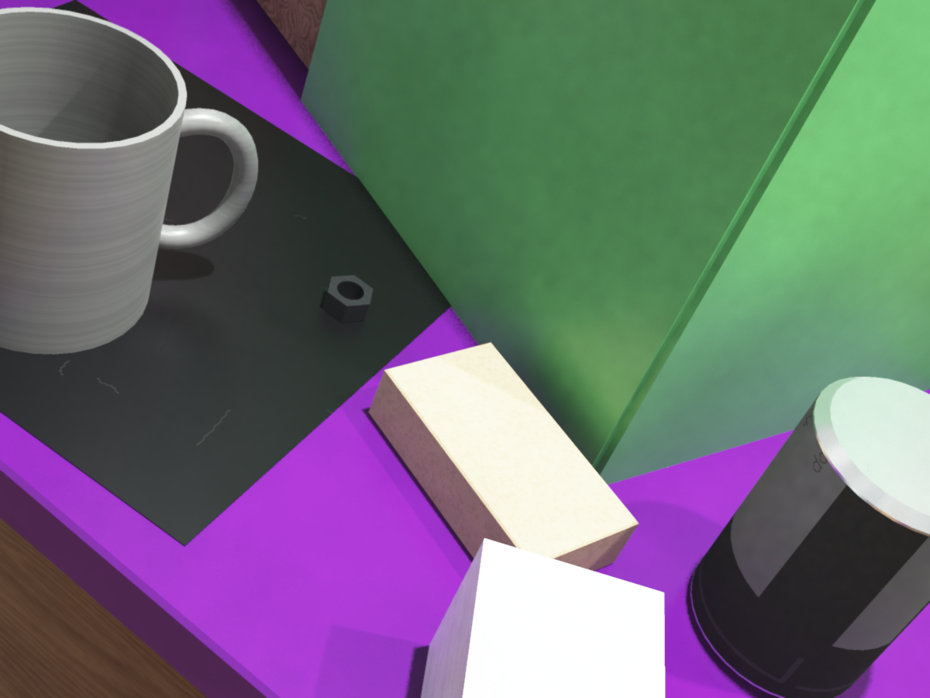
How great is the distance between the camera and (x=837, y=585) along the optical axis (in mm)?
431

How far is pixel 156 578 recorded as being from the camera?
431 mm

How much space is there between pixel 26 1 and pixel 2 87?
194mm

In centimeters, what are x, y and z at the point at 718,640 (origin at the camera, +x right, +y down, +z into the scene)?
(9.6, 11.1, 47.7)

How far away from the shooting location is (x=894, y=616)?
439 mm

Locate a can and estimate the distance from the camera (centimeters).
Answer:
(825,545), 42.7 centimeters

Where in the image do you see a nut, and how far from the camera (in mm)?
(347, 298), 550 mm

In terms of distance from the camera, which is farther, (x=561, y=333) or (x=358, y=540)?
(x=561, y=333)

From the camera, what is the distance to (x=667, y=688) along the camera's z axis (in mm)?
465

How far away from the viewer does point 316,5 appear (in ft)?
2.183

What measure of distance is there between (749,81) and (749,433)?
0.204 meters

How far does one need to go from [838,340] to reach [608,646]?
221 mm

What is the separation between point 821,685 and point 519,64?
0.271m

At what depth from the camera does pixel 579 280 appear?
1.663ft

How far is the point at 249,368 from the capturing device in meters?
0.516

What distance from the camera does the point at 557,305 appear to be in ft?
1.709

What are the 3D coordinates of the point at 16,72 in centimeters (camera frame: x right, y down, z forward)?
(-17.5, -10.8, 48.9)

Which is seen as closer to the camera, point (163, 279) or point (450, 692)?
point (450, 692)

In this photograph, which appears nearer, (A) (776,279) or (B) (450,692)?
(B) (450,692)
